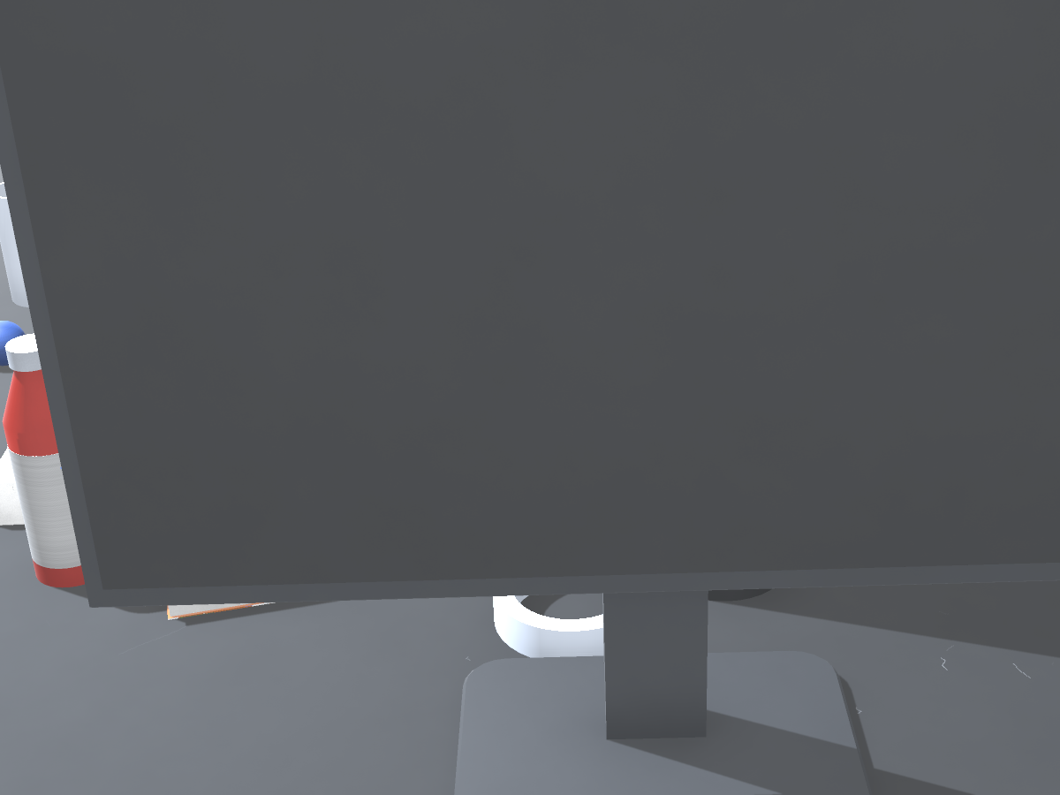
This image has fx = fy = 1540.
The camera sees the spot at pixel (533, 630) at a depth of 93 centimeters.
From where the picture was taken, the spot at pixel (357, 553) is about 79 centimeters away.
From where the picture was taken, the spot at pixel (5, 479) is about 109 centimeters away.
